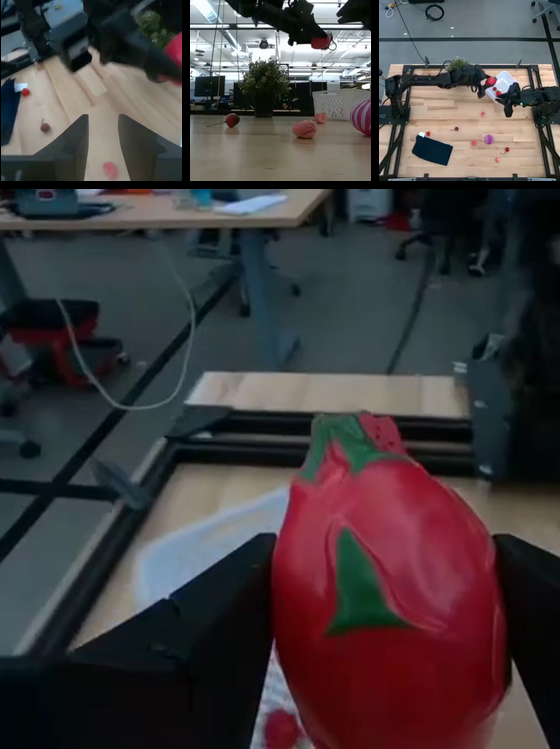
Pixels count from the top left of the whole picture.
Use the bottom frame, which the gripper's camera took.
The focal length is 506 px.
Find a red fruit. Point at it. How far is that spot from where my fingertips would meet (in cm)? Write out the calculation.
Where the fingertips would meet: pixel (386, 561), depth ≈ 11.0 cm
Red fruit: pixel (386, 597), depth ≈ 8.2 cm
Forward = object depth - fingertip depth = 8.2 - 11.0 = -2.8 cm
Right of the fingertips ≈ -0.3 cm
Down from the fingertips ≈ 0.1 cm
Straight-line distance = sqrt(forward^2 + right^2 + down^2) = sqrt((-2.8)^2 + (-0.3)^2 + 0.1^2) = 2.8 cm
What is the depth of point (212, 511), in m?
0.473
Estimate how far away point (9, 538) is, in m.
1.614
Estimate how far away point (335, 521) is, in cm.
9.0
